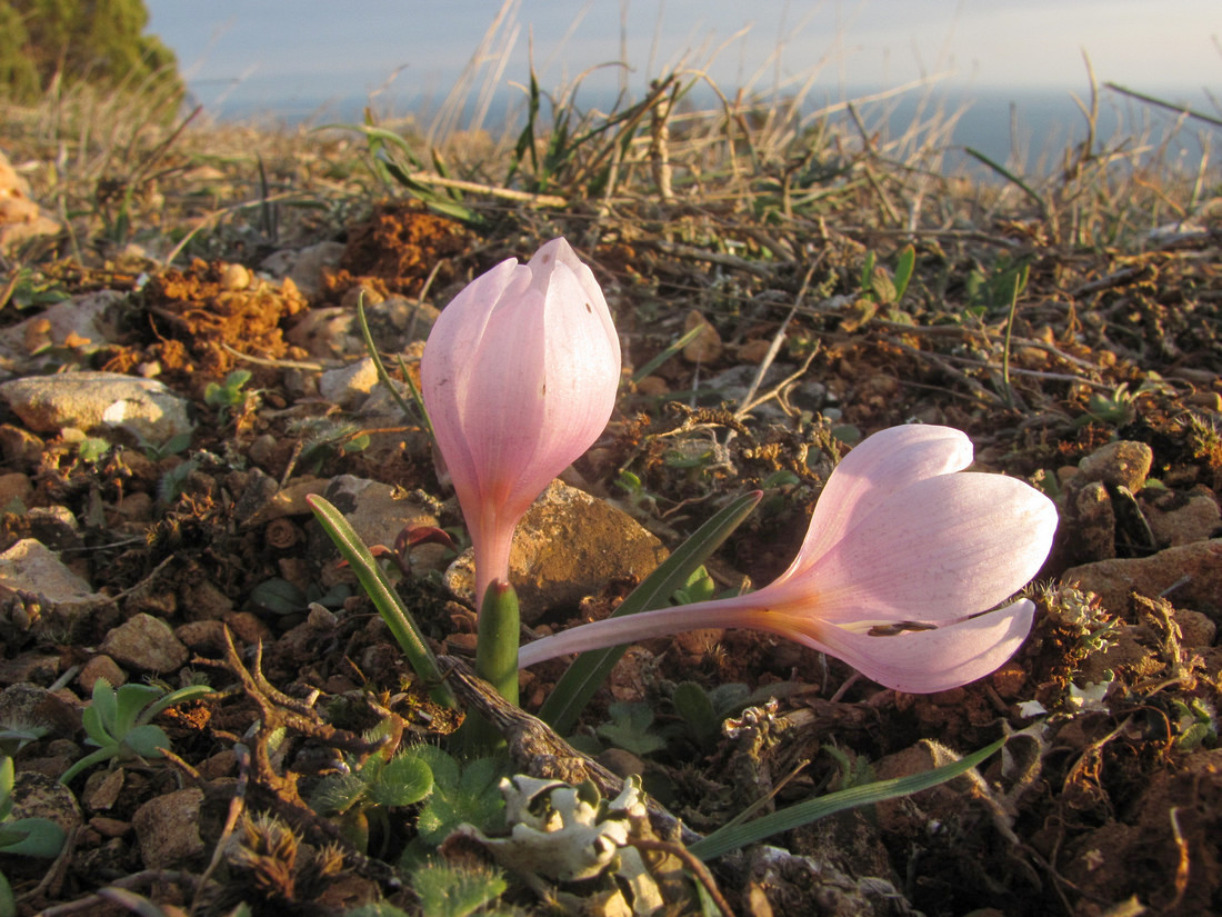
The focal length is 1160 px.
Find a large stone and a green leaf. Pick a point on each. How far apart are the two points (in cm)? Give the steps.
Large stone: pixel (566, 551), depth ≈ 23.8 cm
Green leaf: pixel (832, 805), depth ≈ 16.8 cm
Gap across the image ≈ 5.1 cm
Depth gap = 23.8 − 16.8 = 7.0 cm
Distance = √(gap across the image² + depth gap²) = √(5.1² + 7.0²) = 8.7 cm
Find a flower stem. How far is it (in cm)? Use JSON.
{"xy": [640, 628], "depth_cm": 18.6}
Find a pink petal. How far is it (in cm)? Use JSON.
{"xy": [929, 552], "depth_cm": 17.3}
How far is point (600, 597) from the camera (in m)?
0.230
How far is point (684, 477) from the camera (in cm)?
26.9
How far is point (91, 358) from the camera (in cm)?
33.4
